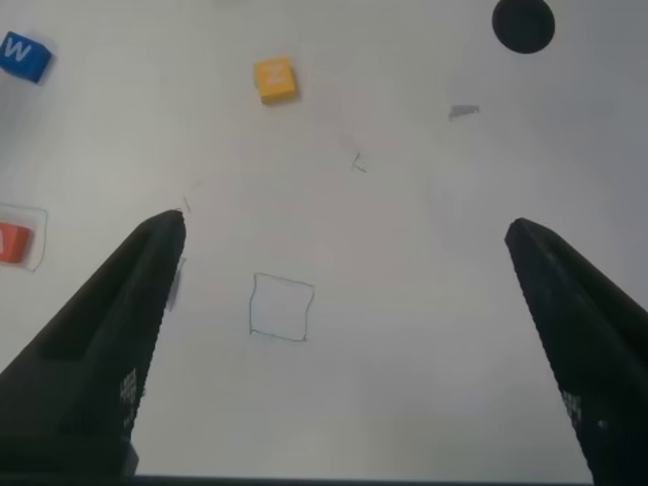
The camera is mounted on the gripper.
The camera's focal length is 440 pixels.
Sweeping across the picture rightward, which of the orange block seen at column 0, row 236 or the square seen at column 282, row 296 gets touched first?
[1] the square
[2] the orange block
2
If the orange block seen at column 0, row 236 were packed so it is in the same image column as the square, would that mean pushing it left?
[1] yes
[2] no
2
